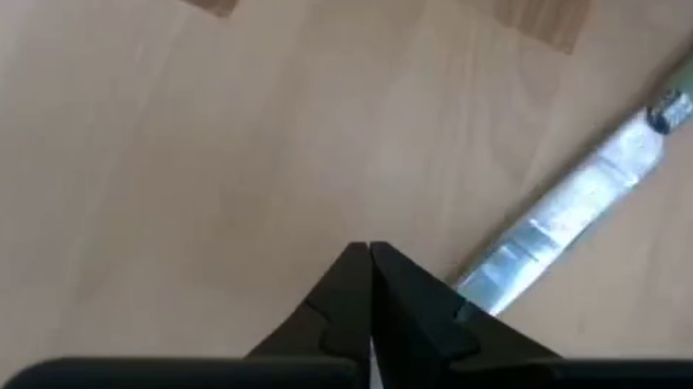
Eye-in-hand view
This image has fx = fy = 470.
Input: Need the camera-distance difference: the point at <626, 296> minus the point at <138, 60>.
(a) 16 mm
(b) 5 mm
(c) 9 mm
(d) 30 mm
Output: d
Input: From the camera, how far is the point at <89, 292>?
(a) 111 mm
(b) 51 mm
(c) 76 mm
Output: a
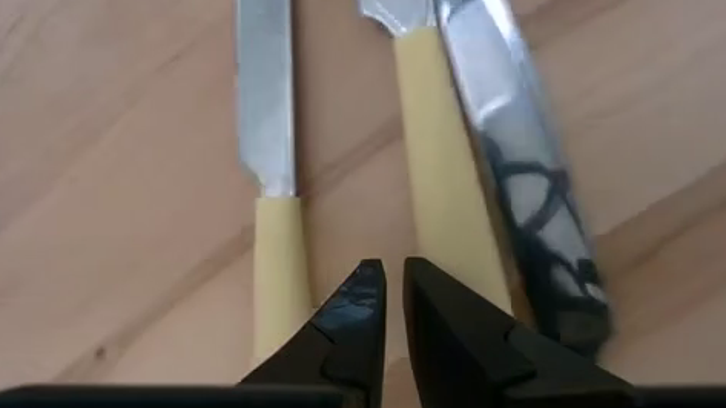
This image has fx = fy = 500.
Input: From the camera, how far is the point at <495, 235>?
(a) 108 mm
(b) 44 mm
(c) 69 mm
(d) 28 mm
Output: a
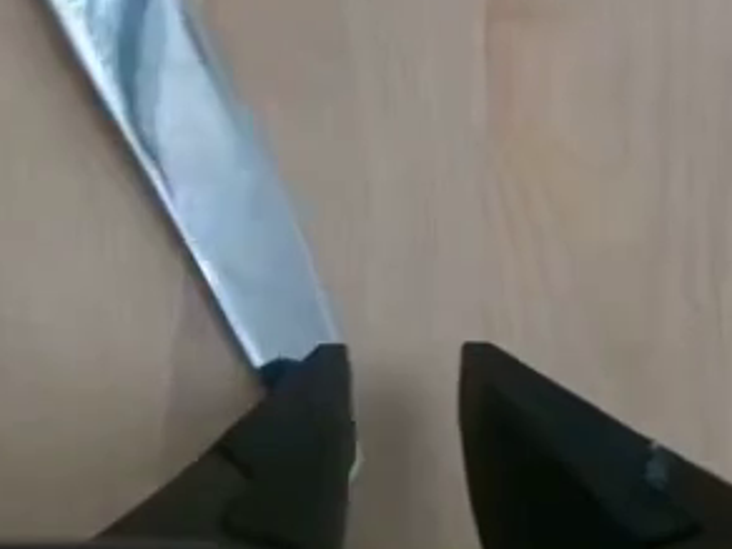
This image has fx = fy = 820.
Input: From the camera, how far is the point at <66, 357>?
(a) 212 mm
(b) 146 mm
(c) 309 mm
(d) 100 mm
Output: d
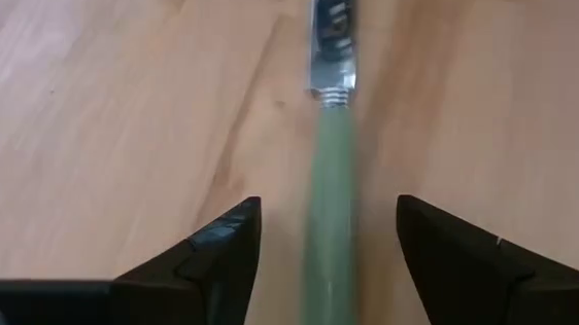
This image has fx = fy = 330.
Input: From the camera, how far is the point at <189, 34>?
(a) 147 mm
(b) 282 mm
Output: a
